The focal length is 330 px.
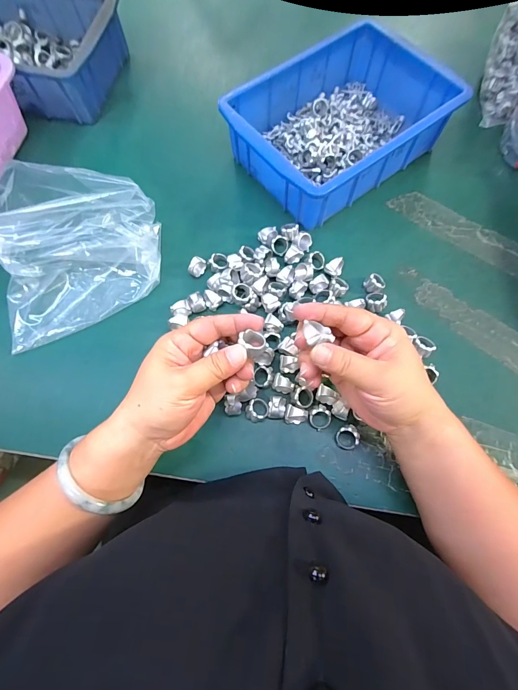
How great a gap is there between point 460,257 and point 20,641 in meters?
0.484

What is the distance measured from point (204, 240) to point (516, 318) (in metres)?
0.363

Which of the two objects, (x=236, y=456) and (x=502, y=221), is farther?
(x=502, y=221)

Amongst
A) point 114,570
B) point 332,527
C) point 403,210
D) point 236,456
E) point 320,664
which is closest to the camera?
point 320,664

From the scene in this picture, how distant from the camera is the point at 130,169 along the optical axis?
431 mm

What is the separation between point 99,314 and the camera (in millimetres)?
364

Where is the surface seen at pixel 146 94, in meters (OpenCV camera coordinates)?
(-0.165, -0.369, 0.485)

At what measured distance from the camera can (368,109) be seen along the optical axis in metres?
0.440

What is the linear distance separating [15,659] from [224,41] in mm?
735

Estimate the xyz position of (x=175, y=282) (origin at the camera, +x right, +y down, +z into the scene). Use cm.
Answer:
(-9.7, -7.2, 38.0)

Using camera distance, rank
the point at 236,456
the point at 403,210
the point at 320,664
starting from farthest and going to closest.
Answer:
1. the point at 403,210
2. the point at 236,456
3. the point at 320,664

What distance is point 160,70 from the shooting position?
0.499 m

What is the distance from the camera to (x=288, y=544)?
18.9 cm

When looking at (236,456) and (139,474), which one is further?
(236,456)

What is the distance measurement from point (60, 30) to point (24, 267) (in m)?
0.421

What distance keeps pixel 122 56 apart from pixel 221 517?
637 mm

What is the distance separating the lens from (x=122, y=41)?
48.1cm

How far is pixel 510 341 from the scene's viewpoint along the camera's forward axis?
348 mm

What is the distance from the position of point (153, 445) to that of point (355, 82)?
1.769 ft

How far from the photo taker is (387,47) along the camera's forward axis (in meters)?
0.409

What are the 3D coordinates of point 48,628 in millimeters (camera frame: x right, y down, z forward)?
(-105, 142, 164)

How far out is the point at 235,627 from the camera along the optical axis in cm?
15.3
